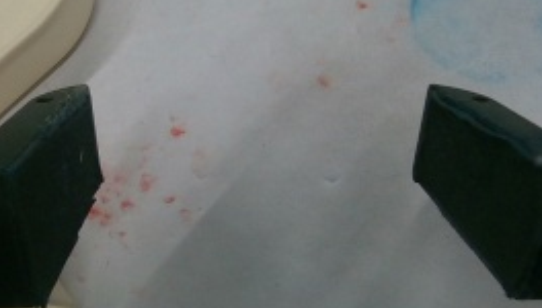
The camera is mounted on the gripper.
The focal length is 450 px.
What's the range from the camera to the surface at (191,29)? Give it in cm.

14.6 centimetres

What's the range from the camera to the surface at (181,224)? Give it in cm.

12.2 centimetres

What's the range from the camera to the surface at (495,298)? Give it in cm.

10.6 centimetres

What's the range from the camera to the surface at (434,259)? Give it in cm.

11.0 centimetres

What's the range from the camera to the surface at (512,175)? Give it in cm.

7.8 centimetres

